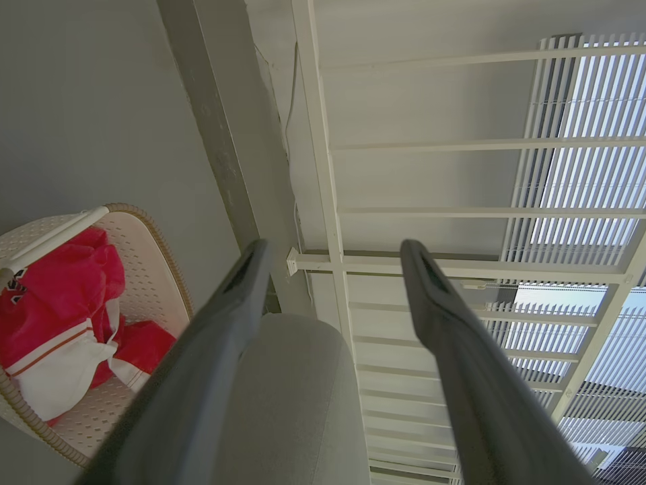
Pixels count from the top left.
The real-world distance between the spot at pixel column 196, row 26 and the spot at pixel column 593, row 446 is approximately 237.9 centimetres.
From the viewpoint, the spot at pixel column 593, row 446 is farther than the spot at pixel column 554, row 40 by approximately 84.8 centimetres.
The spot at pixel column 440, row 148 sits 77.0 centimetres from the camera.
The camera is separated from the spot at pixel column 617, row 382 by 131.8 centimetres.
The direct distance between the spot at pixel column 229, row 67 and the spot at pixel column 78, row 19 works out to 30.6 centimetres.
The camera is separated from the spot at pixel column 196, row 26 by 58.9 centimetres.
